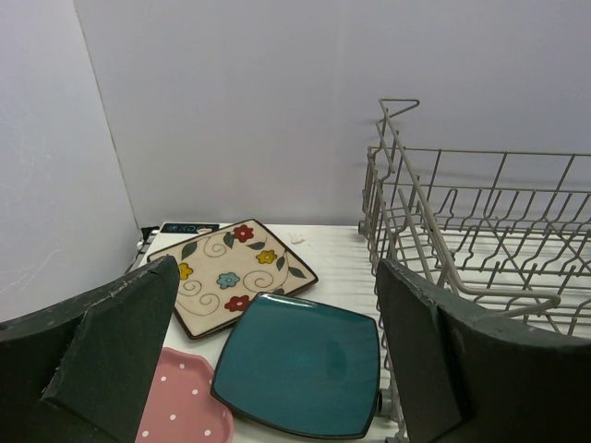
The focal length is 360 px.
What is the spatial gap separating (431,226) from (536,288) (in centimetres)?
35.7

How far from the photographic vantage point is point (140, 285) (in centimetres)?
11.4

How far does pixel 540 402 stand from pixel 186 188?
66.8 cm

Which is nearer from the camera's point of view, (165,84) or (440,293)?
(440,293)

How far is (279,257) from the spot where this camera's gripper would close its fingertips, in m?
0.462

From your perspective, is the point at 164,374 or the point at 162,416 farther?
the point at 164,374

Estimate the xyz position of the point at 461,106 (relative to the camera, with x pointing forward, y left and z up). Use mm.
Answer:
(574, -275, 189)

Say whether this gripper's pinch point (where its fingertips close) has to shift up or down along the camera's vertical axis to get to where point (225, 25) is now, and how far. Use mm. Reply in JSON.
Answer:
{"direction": "up", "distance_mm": 306}

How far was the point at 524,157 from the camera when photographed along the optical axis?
2.010 feet

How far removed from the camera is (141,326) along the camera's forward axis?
0.115 meters

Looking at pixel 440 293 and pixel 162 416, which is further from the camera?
pixel 162 416

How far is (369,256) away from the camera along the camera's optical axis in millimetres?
616

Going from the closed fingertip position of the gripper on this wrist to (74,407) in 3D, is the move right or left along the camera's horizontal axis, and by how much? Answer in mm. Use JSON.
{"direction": "left", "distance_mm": 43}

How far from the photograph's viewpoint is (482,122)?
0.585 metres

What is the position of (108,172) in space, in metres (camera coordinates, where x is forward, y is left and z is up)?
(0.595, 0.298, 0.088)

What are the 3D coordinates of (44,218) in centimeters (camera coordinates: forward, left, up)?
(44.0, 29.9, 0.8)

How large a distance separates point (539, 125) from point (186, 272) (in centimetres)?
62.0

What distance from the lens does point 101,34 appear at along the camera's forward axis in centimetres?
52.4

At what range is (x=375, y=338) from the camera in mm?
461

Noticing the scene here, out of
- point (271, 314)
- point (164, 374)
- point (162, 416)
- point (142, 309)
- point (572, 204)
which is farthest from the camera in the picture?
point (572, 204)

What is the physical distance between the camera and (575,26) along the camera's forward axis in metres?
0.505

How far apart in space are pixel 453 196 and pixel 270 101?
1.212 ft

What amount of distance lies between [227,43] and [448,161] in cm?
40.9

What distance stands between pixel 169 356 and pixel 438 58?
1.834 ft

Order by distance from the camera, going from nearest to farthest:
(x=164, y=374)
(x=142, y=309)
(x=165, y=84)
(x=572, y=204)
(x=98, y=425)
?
(x=98, y=425) < (x=142, y=309) < (x=164, y=374) < (x=165, y=84) < (x=572, y=204)

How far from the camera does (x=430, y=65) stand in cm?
54.3

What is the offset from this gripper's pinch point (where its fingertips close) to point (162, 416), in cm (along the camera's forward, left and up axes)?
(23.6, 13.0, -18.9)
